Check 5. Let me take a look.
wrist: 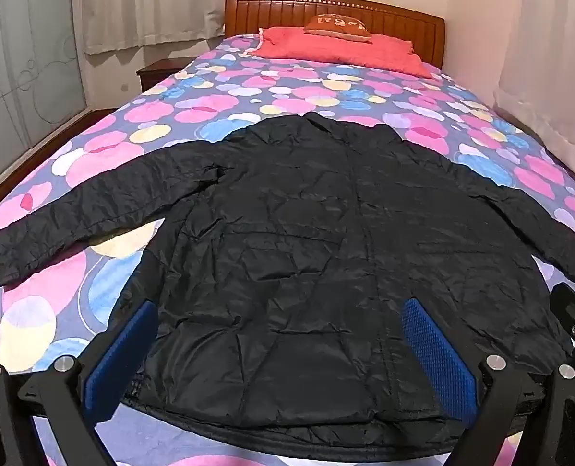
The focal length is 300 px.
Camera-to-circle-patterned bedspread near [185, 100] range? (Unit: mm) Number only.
772
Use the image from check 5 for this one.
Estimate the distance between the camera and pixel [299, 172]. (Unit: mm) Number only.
459
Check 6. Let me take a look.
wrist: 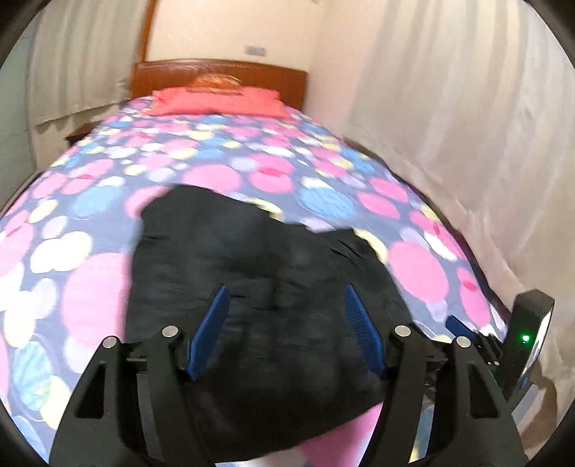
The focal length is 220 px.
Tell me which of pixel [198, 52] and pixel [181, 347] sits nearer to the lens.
pixel [181, 347]
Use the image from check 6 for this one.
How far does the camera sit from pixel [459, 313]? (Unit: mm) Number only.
336
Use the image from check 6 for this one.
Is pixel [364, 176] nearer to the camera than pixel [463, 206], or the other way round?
pixel [463, 206]
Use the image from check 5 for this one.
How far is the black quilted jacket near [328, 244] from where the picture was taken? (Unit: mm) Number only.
336
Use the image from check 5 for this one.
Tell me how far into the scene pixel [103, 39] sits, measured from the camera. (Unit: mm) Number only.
1561
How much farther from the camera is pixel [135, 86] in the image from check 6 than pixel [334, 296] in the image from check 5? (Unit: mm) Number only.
844
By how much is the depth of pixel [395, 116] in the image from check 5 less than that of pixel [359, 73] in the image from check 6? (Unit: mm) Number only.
217
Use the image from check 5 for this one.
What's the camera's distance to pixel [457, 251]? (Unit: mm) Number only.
343
